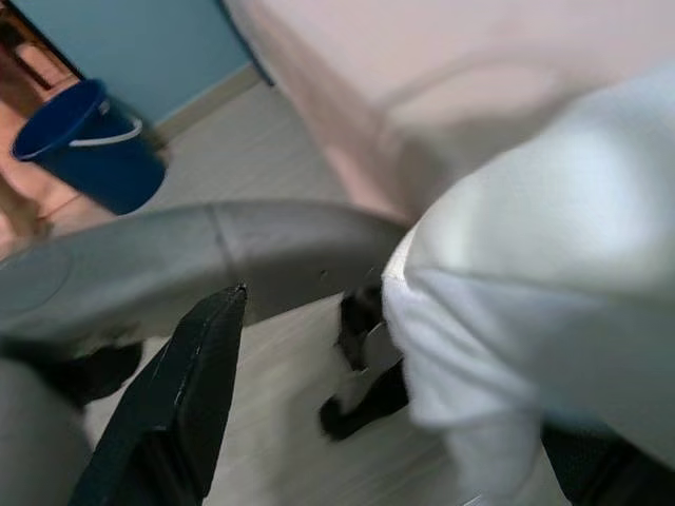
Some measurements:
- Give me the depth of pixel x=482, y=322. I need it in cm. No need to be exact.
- Around 9 cm
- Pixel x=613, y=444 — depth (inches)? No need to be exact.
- Around 3 in
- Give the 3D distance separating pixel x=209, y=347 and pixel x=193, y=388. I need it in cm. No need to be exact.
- Around 1 cm
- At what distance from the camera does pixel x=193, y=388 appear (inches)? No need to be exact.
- Around 3 in
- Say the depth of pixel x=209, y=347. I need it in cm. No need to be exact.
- Around 8 cm
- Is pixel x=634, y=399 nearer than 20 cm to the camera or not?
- Yep
